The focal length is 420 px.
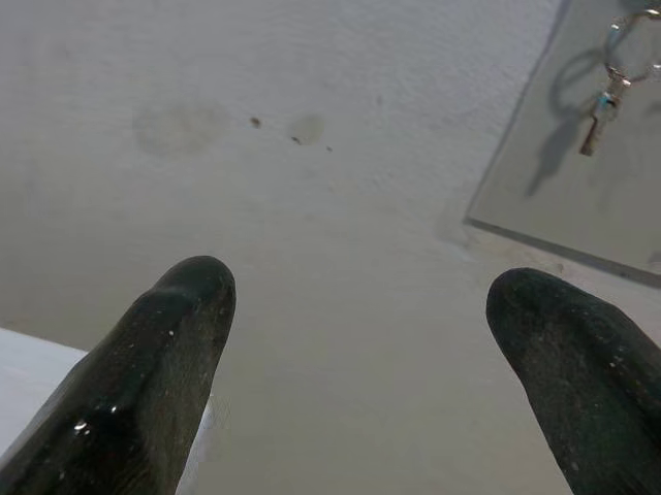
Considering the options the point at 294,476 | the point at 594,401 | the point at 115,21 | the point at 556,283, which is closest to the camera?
the point at 594,401

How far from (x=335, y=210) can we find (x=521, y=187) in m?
0.14

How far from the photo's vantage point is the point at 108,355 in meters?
0.06

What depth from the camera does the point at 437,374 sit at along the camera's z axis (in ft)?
1.29

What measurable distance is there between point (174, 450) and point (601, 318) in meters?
0.08

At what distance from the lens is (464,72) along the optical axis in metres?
0.29

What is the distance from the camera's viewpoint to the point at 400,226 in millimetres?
338

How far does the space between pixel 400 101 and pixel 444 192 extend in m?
0.08

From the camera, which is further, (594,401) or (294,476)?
(294,476)

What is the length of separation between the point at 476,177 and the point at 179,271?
27.3 cm

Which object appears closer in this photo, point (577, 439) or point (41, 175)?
point (577, 439)

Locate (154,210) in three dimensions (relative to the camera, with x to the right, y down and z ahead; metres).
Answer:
(-0.151, -0.030, 0.347)

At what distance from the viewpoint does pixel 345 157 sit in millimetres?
318

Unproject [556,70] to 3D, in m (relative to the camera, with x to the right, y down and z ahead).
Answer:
(0.150, -0.120, 0.281)

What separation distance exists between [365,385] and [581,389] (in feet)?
1.16

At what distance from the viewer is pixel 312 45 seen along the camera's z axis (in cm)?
28.8

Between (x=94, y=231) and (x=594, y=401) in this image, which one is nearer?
(x=594, y=401)

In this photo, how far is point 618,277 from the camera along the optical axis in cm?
33.9

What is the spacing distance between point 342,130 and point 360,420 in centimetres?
28.9

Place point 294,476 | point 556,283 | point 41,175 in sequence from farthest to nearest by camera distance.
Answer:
point 294,476 > point 41,175 > point 556,283

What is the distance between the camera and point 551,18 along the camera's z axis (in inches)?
10.61

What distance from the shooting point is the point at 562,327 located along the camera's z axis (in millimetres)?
75

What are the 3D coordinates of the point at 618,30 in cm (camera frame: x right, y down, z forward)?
(18.3, -14.1, 26.8)
